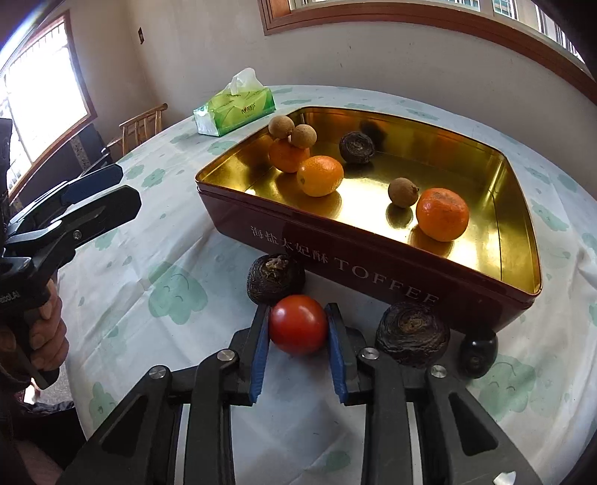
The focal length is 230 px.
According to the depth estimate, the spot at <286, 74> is 68.8 centimetres from the camera.
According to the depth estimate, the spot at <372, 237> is 9.9 centimetres from the camera.
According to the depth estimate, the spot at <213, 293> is 15.1 centimetres from the camera.
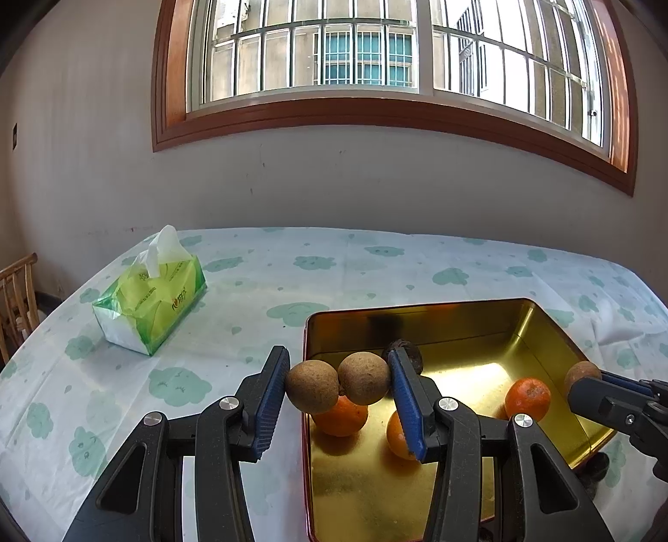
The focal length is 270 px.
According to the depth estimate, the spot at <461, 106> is 52.4 centimetres from the camera.
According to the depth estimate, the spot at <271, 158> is 59.8 centimetres from the camera.
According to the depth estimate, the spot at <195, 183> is 64.7 centimetres from the camera.
